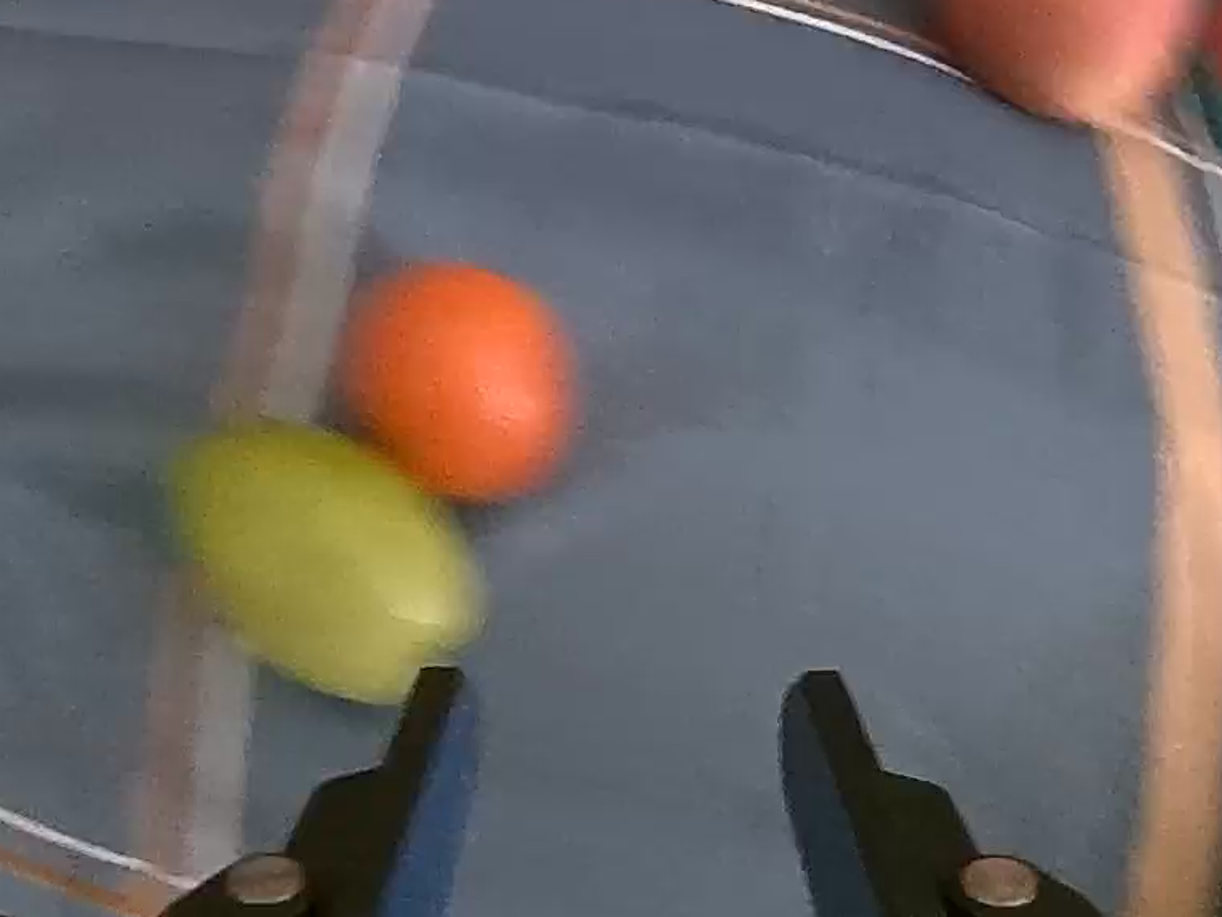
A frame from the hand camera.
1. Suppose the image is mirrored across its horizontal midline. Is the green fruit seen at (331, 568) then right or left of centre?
left
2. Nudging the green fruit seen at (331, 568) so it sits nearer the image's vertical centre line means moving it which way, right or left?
right
